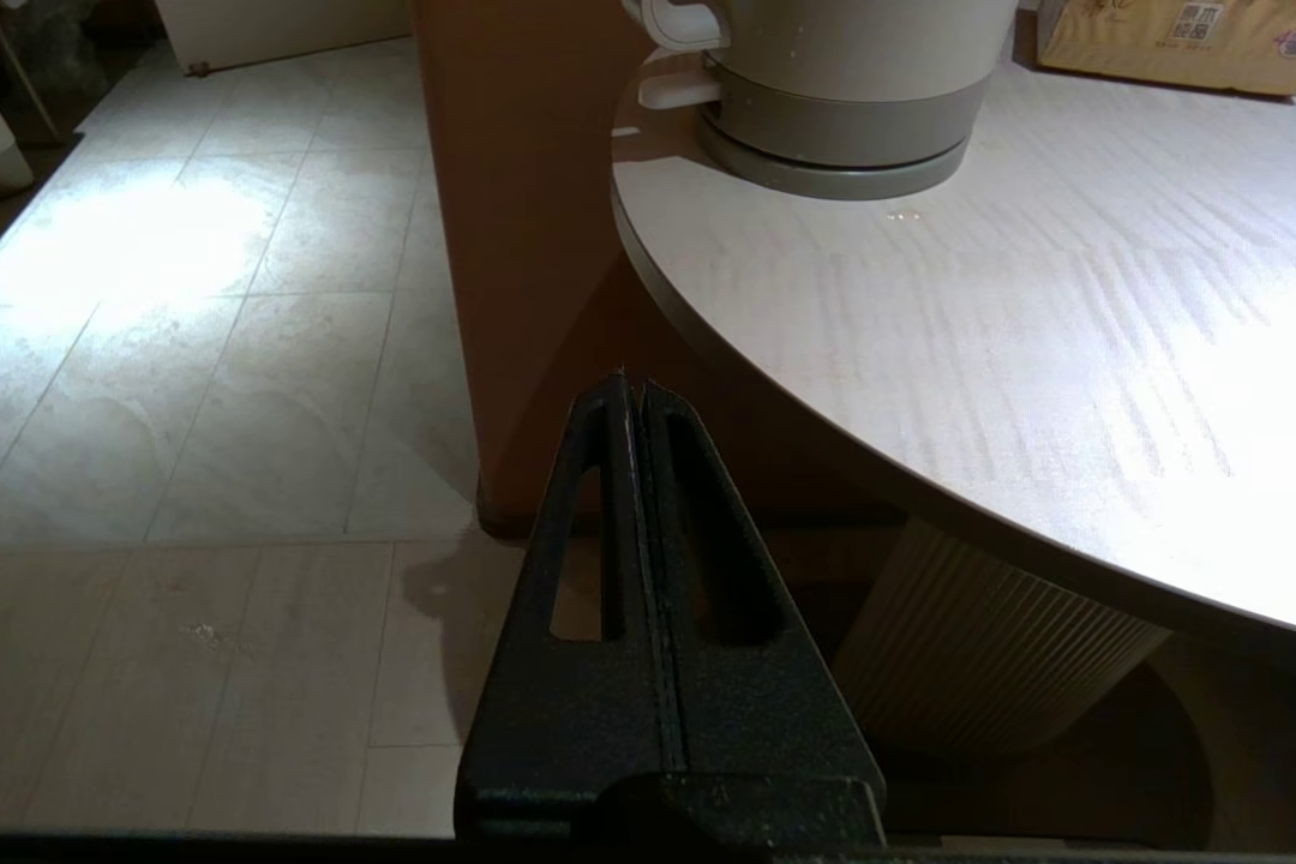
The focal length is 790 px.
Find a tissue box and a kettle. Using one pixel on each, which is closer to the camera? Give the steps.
Tissue box: at (1246, 46), depth ≈ 41.9 cm
Kettle: at (834, 91), depth ≈ 34.2 cm
Depths: 34.2 < 41.9
Closer to the camera: kettle
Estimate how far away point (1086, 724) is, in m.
0.912
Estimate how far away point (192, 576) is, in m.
1.054
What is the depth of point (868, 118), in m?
0.347
